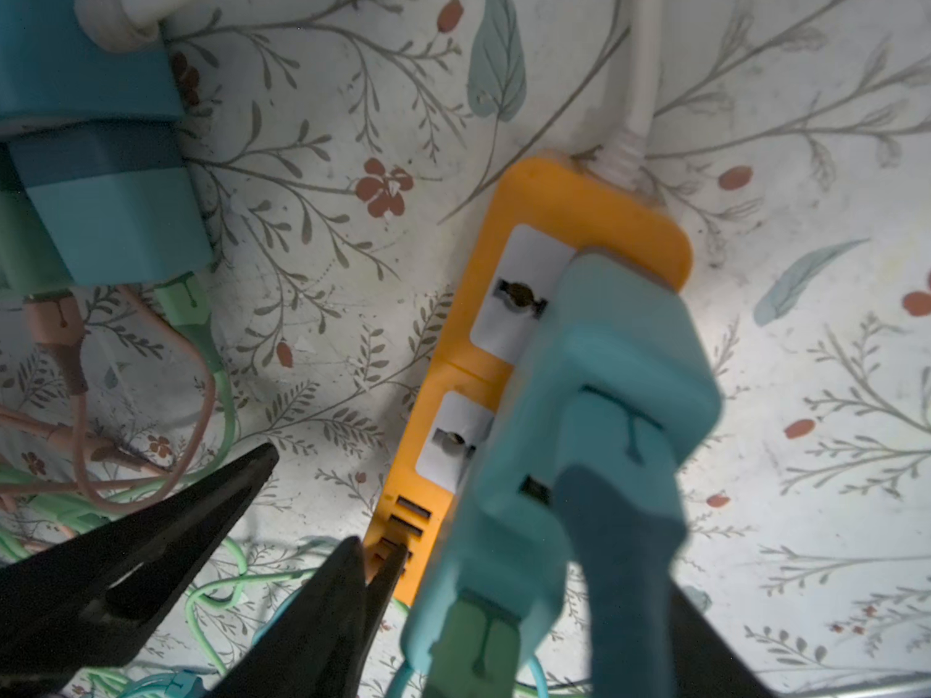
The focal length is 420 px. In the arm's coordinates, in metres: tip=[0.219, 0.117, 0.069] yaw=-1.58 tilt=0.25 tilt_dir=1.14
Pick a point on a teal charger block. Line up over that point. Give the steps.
Teal charger block: at (17, 74)
Spot straight below the gripper: (538, 411)
Offset right in the image ≈ -0.115 m
Offset up in the image ≈ 0.096 m
Image right, in the arm's axes = (cos(yaw), sin(yaw)) = (cos(-1.58), sin(-1.58)) = (-0.009, -1.000)
Image up, in the arm's axes = (-sin(yaw), cos(yaw)) = (1.000, -0.009)
Move = offset right × image right + offset up × image up = -0.115 × (-0.009, -1.000) + 0.096 × (1.000, -0.009) = (0.097, 0.114) m
Goal = tip + move = (0.219, 0.117) + (0.097, 0.114) = (0.316, 0.231) m
Length of the move = √(0.097² + 0.114²) = 0.150 m
Lined up to begin with (within 0.02 m)? 0.150 ≥ 0.02, so no
